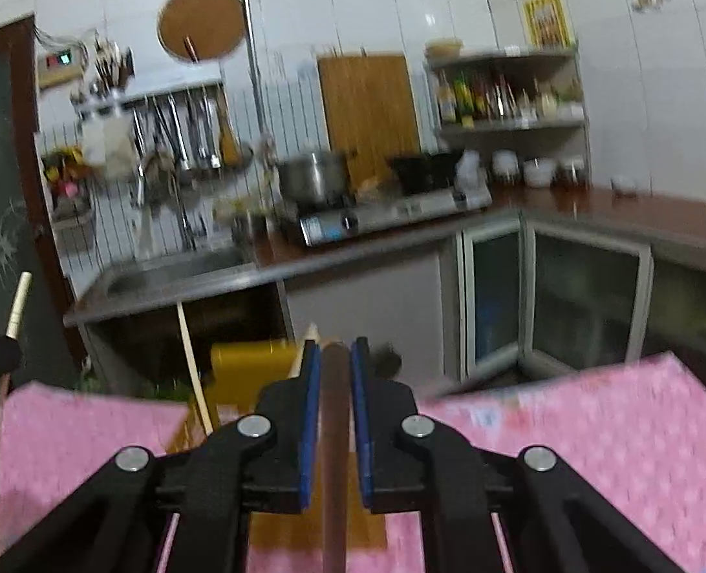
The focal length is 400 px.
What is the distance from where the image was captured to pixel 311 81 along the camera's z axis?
4.907 feet

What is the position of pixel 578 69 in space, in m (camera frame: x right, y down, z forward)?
(1.048, -0.950, 1.402)

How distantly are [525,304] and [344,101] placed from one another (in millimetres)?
1112

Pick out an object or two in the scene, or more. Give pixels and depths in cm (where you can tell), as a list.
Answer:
- yellow slotted utensil holder (245,371): 30.3 cm
- spoon (333,533)

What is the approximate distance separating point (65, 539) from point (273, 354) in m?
0.260

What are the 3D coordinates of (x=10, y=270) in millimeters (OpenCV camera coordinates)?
(-1442, -24, 1225)

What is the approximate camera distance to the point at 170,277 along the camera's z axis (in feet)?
3.650

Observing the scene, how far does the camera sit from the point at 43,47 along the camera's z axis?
3.301 feet

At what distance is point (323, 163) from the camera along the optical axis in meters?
1.238

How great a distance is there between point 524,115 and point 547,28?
20.77 inches

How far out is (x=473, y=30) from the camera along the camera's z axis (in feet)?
5.641

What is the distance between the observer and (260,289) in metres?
1.162

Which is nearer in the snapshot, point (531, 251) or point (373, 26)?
point (531, 251)

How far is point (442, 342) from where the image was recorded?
1.466m

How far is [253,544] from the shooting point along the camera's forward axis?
28.6 centimetres

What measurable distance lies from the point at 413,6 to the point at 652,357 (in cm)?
180.4

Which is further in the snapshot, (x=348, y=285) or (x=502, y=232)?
(x=502, y=232)
